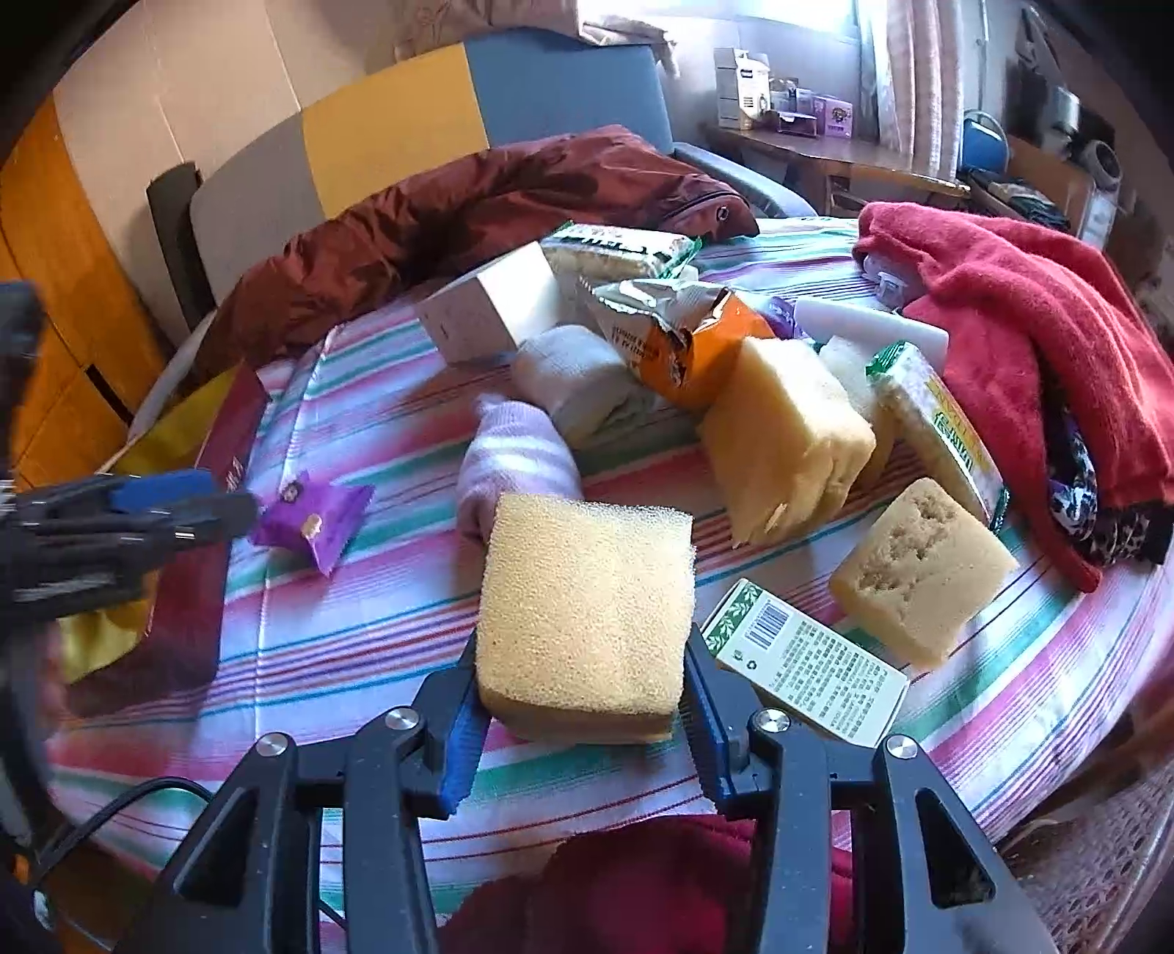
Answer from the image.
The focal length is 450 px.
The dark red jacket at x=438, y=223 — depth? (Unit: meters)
0.353
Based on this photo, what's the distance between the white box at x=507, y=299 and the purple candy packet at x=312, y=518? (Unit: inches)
6.1
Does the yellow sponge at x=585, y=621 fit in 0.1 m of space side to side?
yes
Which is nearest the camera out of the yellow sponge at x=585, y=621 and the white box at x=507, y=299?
yellow sponge
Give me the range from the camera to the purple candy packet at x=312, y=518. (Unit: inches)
8.0
